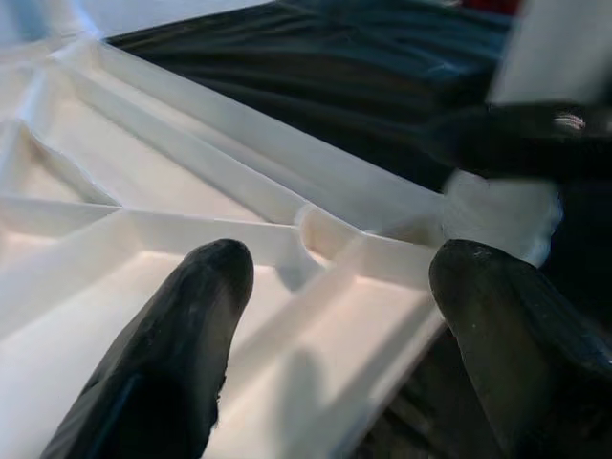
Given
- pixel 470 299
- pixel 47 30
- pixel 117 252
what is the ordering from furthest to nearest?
pixel 47 30 → pixel 117 252 → pixel 470 299

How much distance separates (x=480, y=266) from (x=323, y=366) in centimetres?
10.1

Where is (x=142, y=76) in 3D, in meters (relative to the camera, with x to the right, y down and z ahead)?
(-0.156, -0.142, 0.361)

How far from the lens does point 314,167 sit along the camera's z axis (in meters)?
0.27

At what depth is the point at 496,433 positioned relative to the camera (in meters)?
0.07

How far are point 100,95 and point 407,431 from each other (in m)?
0.35

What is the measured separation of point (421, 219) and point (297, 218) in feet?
0.22

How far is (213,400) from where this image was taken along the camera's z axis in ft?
0.23

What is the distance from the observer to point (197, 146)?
0.920 ft

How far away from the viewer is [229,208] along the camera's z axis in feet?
0.79

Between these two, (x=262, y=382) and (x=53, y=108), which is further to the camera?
(x=53, y=108)

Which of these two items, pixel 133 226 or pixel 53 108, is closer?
pixel 133 226

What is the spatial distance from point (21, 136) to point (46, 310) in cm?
16.9

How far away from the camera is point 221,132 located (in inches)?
12.21

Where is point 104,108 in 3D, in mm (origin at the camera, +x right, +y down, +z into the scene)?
(-178, -104, 336)

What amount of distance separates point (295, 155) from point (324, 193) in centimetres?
4.2

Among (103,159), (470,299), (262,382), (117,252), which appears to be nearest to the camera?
(470,299)

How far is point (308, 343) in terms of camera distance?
0.17 m

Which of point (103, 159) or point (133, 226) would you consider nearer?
point (133, 226)

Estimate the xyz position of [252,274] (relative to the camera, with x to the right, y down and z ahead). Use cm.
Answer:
(-1.5, 1.2, 10.2)

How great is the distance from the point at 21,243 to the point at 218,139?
0.15 metres

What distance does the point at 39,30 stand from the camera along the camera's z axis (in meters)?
0.41

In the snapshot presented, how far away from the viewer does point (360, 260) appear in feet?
0.63
